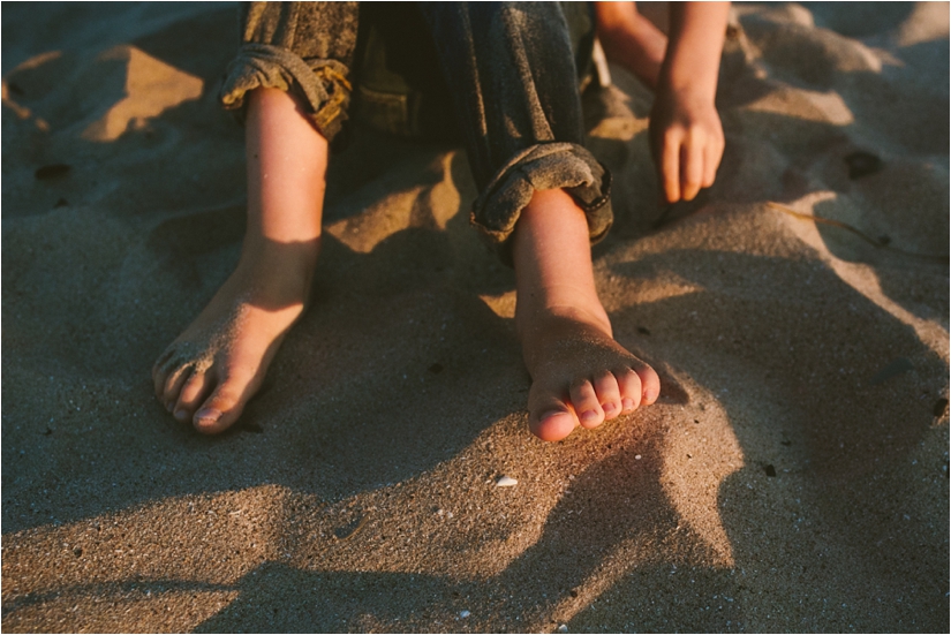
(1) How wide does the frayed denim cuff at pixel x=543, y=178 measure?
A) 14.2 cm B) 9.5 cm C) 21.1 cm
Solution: B
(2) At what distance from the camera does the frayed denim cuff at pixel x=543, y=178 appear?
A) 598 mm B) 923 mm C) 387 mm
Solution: A
